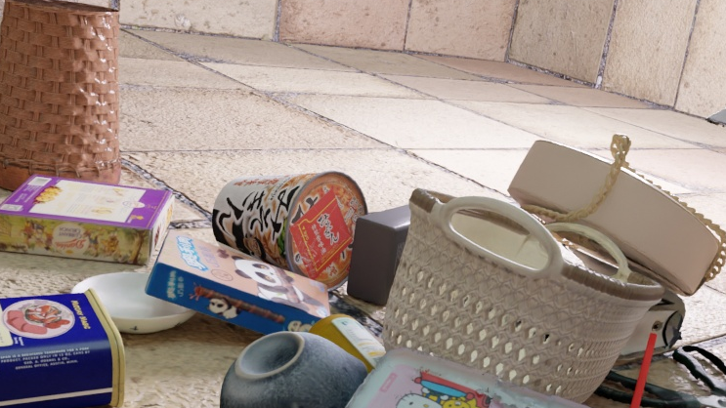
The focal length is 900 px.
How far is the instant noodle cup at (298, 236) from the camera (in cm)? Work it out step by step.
Edges: (211, 212), (367, 212)
Real span ≈ 15.9 cm
Span in the image = 367 − 211 = 156 px
Distance = focal length × real span ÷ span in the image = 900 × 15.9 ÷ 156 = 91.7 cm
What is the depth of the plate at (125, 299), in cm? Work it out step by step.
Edges: (71, 291), (195, 311)
Real span ≈ 10.7 cm
Span in the image = √((195 − 71)² + (311 − 291)²) = 126 px
Distance = focal length × real span ÷ span in the image = 900 × 10.7 ÷ 126 = 76.4 cm
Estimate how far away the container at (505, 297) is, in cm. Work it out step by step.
Edges: (409, 226), (661, 299)
Real span ≈ 20.6 cm
Span in the image = √((661 − 409)² + (299 − 226)²) = 262 px
Distance = focal length × real span ÷ span in the image = 900 × 20.6 ÷ 262 = 70.8 cm
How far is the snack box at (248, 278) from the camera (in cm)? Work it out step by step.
Edges: (157, 256), (327, 315)
Real span ≈ 15.8 cm
Span in the image = √((327 − 157)² + (315 − 256)²) = 180 px
Distance = focal length × real span ÷ span in the image = 900 × 15.8 ÷ 180 = 79.0 cm
